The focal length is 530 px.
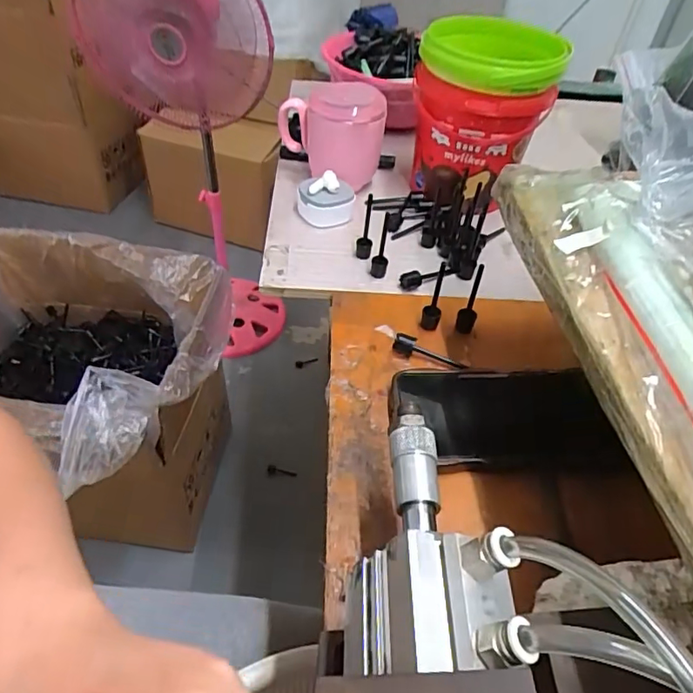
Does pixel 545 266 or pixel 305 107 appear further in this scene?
pixel 305 107

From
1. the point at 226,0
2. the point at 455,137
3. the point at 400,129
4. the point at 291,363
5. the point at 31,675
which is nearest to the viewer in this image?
the point at 31,675

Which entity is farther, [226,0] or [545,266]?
[226,0]

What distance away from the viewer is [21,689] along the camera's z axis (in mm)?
163

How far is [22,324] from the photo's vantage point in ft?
3.35

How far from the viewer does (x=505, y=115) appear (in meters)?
0.47

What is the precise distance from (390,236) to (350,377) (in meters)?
0.19

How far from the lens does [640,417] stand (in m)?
0.21

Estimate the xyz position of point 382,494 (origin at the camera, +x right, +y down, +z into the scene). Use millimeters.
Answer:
(22, 92, 326)

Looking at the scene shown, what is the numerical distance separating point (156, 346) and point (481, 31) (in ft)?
2.44

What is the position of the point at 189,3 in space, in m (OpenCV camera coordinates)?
(-0.280, -0.611, 0.942)

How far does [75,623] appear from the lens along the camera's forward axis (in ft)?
0.61

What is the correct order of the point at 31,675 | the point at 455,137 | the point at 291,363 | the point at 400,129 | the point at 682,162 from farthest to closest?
the point at 291,363 → the point at 400,129 → the point at 455,137 → the point at 682,162 → the point at 31,675

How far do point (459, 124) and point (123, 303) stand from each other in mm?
746

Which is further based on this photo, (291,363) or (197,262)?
(291,363)

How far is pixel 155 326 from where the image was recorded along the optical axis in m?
1.02

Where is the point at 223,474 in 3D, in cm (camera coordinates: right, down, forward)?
(-26.8, 27.9, 114.4)

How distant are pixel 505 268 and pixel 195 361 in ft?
1.49

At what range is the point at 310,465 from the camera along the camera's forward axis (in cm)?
114.5

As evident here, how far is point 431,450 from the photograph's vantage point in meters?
0.27

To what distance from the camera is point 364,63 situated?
65.1 centimetres

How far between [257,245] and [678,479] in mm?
1666

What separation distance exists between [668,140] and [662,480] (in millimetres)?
163
